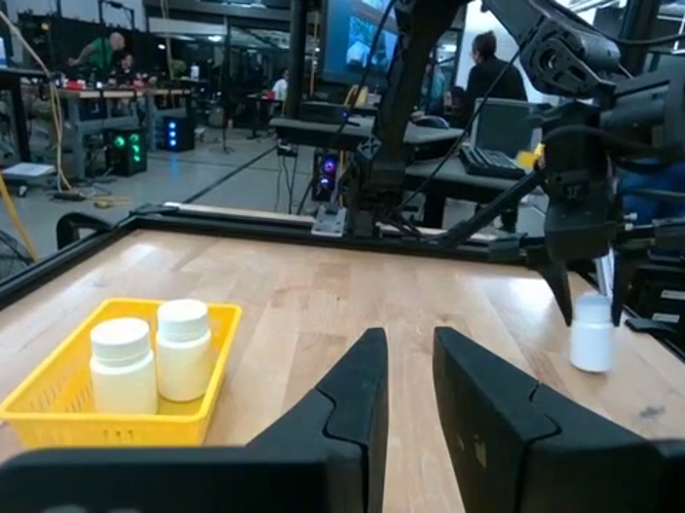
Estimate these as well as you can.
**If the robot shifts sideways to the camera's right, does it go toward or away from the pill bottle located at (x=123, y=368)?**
Away from

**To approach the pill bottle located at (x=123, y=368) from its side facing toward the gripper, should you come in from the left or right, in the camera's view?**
Right

